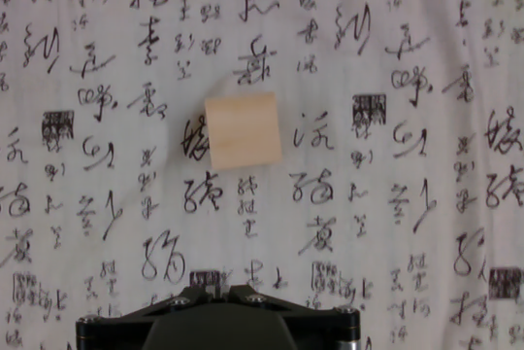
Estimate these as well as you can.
In reality, the block is fifty-nine millimetres wide.
